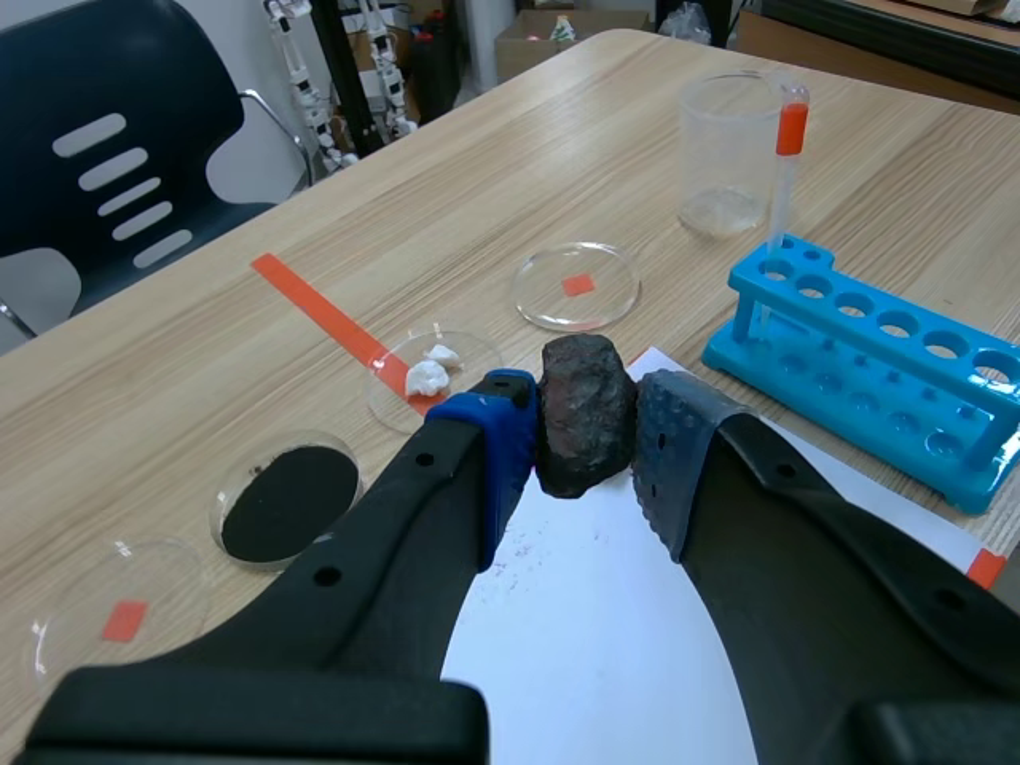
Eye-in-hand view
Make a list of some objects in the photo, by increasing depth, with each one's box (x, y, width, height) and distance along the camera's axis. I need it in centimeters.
1. test tube: [760, 83, 50, 244], 28.6 cm
2. white paper sheet: [443, 427, 537, 338], 29.3 cm
3. clear petri dish: [26, 539, 183, 156], 33.6 cm
4. blue test tube rack: [703, 234, 317, 281], 34.4 cm
5. clear petri dish: [210, 430, 153, 141], 36.6 cm
6. white chunk: [405, 360, 44, 37], 40.0 cm
7. clear plastic beaker: [679, 70, 102, 167], 40.3 cm
8. white chunk: [424, 344, 38, 26], 41.4 cm
9. clear petri dish: [367, 325, 135, 110], 42.5 cm
10. clear petri dish: [513, 242, 128, 90], 45.9 cm
11. black chair: [0, 0, 312, 316], 93.7 cm
12. cardboard box: [496, 10, 156, 73], 201.0 cm

